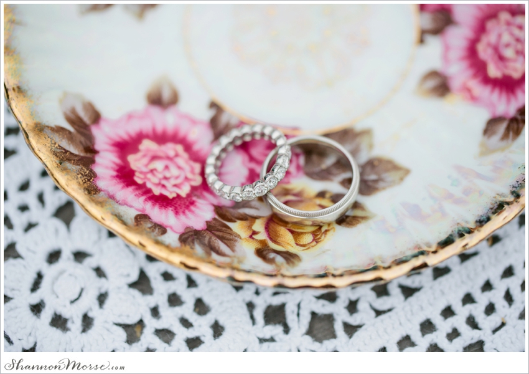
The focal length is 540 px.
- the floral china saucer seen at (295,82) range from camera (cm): 14
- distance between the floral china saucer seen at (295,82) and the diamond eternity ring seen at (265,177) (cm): 3
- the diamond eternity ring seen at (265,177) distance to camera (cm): 12
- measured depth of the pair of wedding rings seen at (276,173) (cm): 12
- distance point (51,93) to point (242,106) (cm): 5
